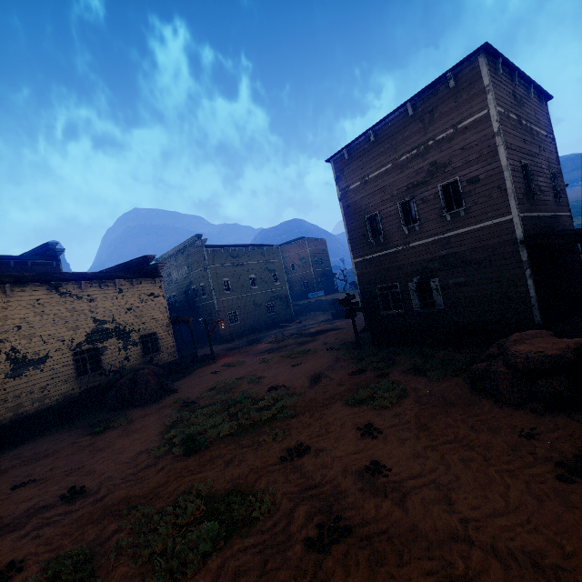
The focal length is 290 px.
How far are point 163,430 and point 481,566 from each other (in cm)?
1022

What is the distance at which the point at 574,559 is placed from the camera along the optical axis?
3.52m

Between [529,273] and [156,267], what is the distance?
21164 mm

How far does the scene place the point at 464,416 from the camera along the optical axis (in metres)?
7.18

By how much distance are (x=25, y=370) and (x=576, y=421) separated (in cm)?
1969

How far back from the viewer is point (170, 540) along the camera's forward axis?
5195 mm

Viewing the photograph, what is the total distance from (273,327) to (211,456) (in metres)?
30.9

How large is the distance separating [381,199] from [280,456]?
41.3 feet

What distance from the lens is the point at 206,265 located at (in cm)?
3334

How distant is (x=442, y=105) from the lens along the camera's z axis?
11852 millimetres

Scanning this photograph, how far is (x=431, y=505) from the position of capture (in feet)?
15.6

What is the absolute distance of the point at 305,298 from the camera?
2164 inches

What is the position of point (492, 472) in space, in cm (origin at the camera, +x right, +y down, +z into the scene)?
(357, 322, 516)

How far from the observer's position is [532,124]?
13.2 m

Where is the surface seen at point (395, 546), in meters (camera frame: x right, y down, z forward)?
(1.49, 3.66, 4.18)

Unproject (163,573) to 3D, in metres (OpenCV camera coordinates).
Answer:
(-1.94, 4.28, 4.41)

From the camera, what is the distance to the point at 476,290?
11.9 m

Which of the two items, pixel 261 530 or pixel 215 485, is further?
pixel 215 485

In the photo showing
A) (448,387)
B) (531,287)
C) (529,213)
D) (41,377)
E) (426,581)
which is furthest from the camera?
(41,377)

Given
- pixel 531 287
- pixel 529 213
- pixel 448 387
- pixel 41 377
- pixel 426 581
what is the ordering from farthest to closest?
pixel 41 377, pixel 529 213, pixel 531 287, pixel 448 387, pixel 426 581

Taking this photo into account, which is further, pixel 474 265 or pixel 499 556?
pixel 474 265

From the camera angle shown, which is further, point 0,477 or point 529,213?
point 529,213

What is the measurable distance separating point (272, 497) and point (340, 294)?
4451 cm
